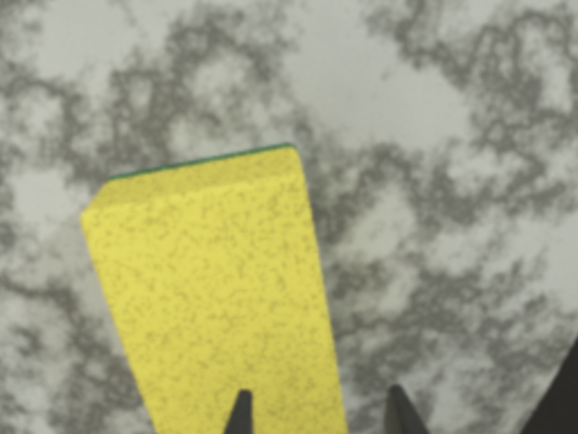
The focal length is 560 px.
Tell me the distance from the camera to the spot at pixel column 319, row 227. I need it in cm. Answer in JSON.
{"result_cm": 21.6}
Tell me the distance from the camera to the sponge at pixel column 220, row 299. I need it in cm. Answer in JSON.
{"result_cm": 18.1}
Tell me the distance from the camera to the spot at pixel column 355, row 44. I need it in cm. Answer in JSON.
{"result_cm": 19.0}
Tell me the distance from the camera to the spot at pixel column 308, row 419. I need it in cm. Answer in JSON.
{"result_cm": 20.3}
